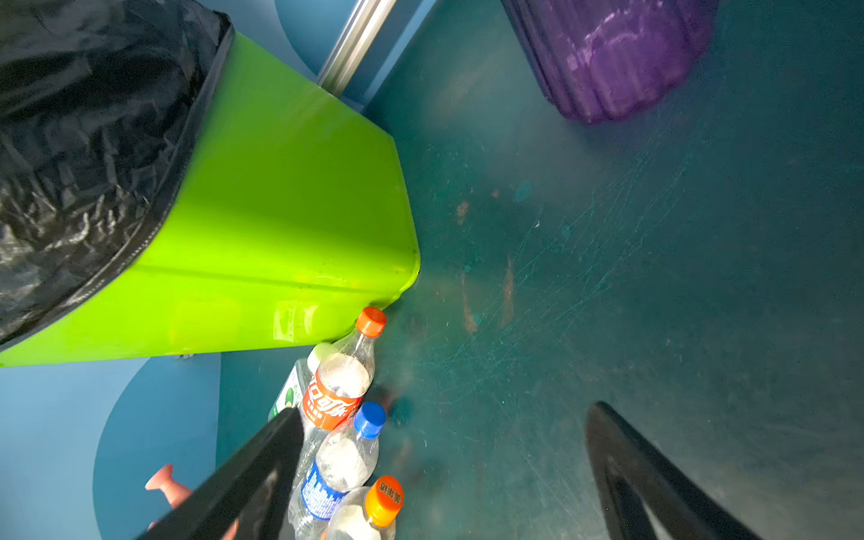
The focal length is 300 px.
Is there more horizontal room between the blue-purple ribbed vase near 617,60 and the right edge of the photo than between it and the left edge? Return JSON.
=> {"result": "no"}
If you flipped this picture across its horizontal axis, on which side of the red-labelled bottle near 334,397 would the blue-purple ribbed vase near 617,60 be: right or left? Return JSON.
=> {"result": "right"}
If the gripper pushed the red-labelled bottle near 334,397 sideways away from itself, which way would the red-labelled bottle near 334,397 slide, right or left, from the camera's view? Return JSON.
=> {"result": "left"}
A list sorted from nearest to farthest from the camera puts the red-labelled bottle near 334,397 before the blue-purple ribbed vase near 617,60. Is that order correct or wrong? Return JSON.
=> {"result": "wrong"}
